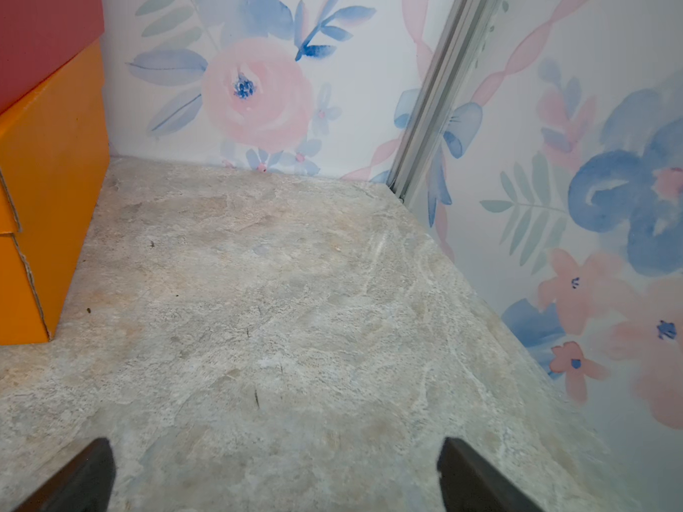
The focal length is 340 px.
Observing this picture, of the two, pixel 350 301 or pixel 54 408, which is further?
pixel 350 301

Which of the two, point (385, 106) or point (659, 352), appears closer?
point (659, 352)

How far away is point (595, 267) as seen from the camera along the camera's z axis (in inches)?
12.87

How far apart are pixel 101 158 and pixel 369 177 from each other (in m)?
0.368

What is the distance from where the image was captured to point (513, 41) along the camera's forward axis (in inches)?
15.83

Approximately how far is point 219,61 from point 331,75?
0.142 metres

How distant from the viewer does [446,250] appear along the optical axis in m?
0.484

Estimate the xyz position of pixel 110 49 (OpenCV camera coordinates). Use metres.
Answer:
(-0.257, -0.215, 0.340)

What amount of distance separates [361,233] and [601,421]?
0.257m

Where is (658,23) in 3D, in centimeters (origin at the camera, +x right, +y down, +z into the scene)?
(22.7, -15.8, 29.5)

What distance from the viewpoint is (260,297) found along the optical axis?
0.263m

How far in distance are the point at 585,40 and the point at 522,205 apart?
0.138 m

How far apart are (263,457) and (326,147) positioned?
15.92 inches

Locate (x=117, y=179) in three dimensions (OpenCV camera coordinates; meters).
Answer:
(-0.243, -0.078, 0.330)

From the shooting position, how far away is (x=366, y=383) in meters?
0.233

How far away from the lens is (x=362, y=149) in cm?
51.3

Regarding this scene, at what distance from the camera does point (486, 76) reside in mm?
433

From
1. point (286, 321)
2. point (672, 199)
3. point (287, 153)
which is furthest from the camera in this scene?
point (287, 153)

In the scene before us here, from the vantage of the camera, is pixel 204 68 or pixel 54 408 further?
pixel 204 68

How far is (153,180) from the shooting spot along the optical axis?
0.348 m

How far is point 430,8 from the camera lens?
440 mm

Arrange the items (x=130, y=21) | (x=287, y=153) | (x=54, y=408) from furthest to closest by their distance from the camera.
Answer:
(x=287, y=153), (x=130, y=21), (x=54, y=408)

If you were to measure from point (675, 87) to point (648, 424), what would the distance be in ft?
0.750
